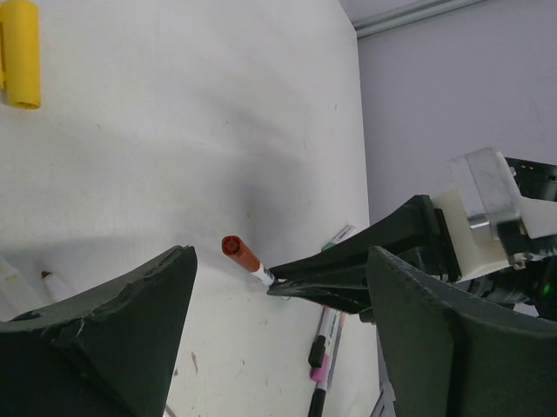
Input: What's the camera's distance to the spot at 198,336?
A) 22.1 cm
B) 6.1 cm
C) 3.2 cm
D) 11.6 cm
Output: A
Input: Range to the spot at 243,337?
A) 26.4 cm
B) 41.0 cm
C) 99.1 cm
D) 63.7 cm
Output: A
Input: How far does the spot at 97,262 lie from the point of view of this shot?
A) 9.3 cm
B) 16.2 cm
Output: B
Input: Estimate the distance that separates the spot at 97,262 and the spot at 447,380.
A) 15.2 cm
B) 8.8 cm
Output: A
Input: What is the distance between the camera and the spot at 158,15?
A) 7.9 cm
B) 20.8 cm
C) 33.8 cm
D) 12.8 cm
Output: B
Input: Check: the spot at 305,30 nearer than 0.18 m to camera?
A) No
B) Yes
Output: A
